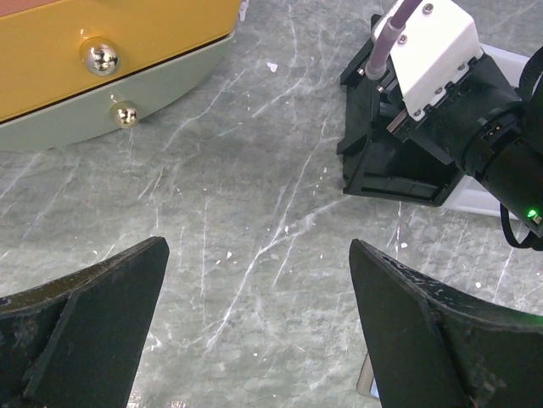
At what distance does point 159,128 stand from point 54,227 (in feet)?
0.451

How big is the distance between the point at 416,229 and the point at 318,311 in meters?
0.157

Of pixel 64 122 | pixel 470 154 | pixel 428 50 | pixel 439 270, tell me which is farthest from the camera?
pixel 439 270

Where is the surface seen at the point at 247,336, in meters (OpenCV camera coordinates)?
(-0.023, 0.130, 0.332)

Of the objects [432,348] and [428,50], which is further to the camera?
[428,50]

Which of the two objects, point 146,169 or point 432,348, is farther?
point 146,169

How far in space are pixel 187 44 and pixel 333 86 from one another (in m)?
0.205

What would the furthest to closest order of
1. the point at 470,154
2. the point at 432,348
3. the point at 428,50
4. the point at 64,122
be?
the point at 64,122 → the point at 470,154 → the point at 428,50 → the point at 432,348

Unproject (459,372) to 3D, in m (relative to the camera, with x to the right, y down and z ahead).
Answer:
(0.038, 0.034, 0.067)

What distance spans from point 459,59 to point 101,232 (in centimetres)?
32.4

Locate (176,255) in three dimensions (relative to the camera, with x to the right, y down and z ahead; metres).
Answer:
(-0.093, 0.049, 0.329)

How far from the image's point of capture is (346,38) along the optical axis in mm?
420

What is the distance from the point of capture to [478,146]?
0.223 m

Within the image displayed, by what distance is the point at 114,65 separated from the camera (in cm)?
21.1

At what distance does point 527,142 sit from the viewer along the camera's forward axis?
199 mm

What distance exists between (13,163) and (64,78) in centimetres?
14.3

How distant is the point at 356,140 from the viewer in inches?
13.15

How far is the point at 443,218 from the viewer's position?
410 millimetres

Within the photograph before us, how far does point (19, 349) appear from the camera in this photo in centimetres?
6.6

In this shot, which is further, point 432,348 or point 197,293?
point 197,293

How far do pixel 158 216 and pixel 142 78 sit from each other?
131 mm

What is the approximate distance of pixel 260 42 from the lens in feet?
1.280

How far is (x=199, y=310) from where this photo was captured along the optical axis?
32.5 centimetres
